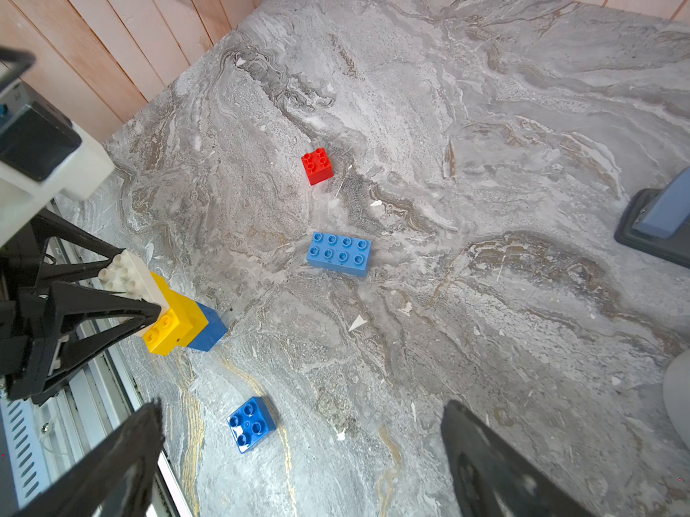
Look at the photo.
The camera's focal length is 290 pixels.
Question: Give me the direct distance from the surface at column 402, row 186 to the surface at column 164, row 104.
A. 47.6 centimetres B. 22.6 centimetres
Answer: A

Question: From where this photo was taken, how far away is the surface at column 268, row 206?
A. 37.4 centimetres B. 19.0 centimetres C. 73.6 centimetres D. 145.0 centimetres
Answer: A

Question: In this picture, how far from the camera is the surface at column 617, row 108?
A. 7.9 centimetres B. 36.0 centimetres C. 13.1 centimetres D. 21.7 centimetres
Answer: B

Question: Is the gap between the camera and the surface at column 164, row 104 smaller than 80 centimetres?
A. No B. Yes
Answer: B

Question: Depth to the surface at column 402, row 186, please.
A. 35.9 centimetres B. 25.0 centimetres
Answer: A

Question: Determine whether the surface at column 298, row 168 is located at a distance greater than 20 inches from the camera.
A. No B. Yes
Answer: A

